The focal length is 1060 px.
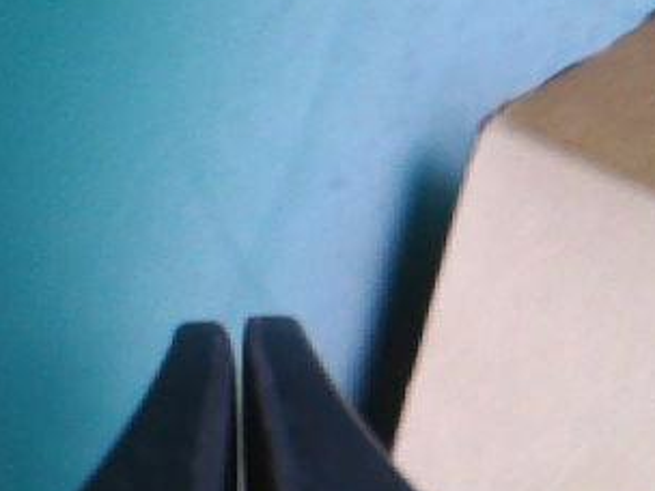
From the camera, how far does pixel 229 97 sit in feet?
0.86

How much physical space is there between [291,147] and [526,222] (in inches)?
2.55

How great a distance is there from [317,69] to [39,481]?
11.9 centimetres

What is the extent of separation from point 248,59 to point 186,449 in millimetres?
186

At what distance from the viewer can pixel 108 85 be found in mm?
253

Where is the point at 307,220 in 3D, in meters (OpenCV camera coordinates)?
(-0.005, -0.006, 0.265)

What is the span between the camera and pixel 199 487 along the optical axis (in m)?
0.08

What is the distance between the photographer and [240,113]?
262mm

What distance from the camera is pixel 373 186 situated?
10.66 inches

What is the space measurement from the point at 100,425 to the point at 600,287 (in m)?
0.13

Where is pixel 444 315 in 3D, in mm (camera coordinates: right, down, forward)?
(29, 17, 274)

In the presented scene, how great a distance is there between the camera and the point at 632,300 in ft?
0.95

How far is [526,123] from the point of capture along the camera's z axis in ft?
0.92

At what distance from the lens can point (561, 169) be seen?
0.29m

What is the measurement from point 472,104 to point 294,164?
0.05 m

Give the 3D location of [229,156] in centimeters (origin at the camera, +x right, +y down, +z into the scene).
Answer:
(-2.4, -2.2, 26.1)

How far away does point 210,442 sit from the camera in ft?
0.30
